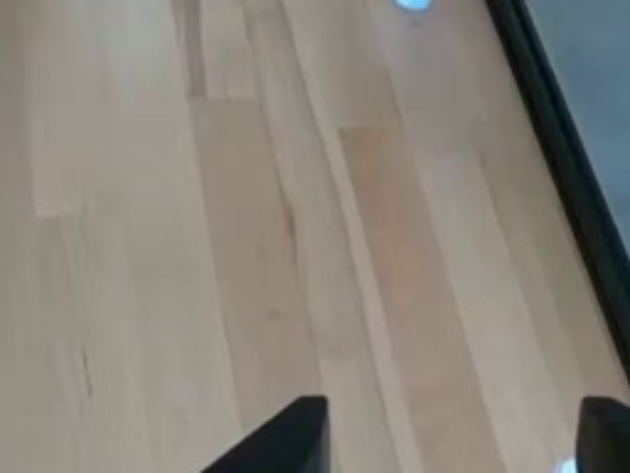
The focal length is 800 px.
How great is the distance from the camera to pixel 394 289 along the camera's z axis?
48.0 centimetres

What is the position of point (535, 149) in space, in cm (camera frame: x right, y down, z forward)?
(15.8, -6.2, 56.4)

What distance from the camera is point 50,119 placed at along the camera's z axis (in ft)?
1.615

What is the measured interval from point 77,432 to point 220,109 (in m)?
0.226

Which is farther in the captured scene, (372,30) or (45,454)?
(372,30)

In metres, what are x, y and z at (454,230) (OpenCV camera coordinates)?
(0.091, -0.004, 0.512)

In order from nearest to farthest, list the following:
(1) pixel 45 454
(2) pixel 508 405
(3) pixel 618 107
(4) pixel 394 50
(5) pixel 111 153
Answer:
(1) pixel 45 454 < (2) pixel 508 405 < (5) pixel 111 153 < (4) pixel 394 50 < (3) pixel 618 107

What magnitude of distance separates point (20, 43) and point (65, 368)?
221 mm

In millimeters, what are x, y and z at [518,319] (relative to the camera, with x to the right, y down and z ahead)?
(128, 52, 486)

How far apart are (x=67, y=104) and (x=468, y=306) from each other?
0.901ft

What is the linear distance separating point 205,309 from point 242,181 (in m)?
0.091

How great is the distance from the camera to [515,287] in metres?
0.499

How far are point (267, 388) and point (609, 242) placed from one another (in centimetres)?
25.0

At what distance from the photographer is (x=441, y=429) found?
1.435ft

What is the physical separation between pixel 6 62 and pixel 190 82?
4.38 inches

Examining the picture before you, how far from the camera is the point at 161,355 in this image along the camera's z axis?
428 mm

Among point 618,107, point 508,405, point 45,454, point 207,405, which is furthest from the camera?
point 618,107

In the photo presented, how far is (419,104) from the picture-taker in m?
0.562

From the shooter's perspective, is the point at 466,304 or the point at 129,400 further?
the point at 466,304

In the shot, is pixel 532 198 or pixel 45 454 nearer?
pixel 45 454

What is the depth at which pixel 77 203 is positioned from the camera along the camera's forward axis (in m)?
0.466

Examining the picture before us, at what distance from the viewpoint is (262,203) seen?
0.492 m

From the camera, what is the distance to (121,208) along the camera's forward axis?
47.1cm
